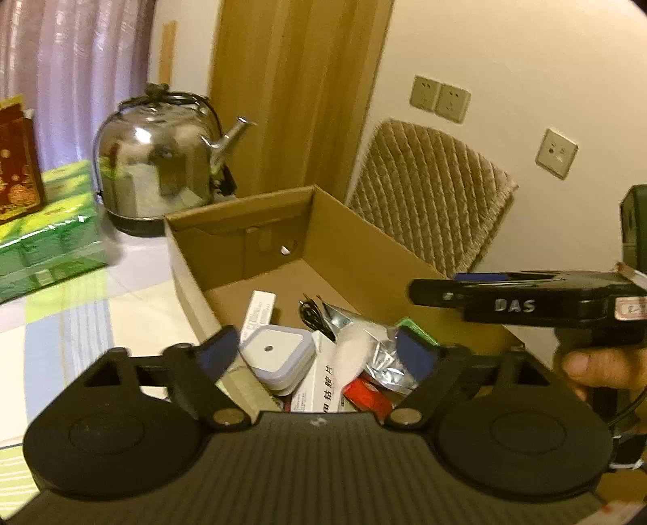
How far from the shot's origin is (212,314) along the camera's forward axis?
0.203 m

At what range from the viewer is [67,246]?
0.312m

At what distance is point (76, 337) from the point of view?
277mm

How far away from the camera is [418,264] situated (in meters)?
0.312

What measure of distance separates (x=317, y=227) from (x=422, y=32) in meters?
0.665

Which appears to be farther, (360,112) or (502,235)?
(360,112)

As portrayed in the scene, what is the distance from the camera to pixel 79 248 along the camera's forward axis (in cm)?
32.8

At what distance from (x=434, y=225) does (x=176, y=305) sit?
605mm

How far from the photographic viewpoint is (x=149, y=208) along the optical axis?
444 millimetres

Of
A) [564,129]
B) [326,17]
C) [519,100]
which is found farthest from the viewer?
[326,17]

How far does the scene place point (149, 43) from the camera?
881 mm

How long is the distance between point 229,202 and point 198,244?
63 millimetres

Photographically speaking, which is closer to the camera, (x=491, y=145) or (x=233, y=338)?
(x=233, y=338)

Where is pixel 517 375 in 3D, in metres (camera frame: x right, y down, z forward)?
(0.060, 0.036, 0.072)

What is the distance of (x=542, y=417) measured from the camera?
4.8 centimetres

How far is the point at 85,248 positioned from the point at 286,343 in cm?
32.5

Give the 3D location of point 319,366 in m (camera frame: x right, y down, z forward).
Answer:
(0.001, 0.100, 0.264)

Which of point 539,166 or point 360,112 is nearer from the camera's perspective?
point 539,166

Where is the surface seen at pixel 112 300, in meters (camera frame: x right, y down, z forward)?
(-0.280, 0.058, 0.338)

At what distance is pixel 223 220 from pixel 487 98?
65.7 centimetres

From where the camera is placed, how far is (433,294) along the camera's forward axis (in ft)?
0.631

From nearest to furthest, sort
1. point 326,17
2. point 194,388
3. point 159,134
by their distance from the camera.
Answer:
1. point 194,388
2. point 159,134
3. point 326,17

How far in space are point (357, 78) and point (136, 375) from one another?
2.880ft
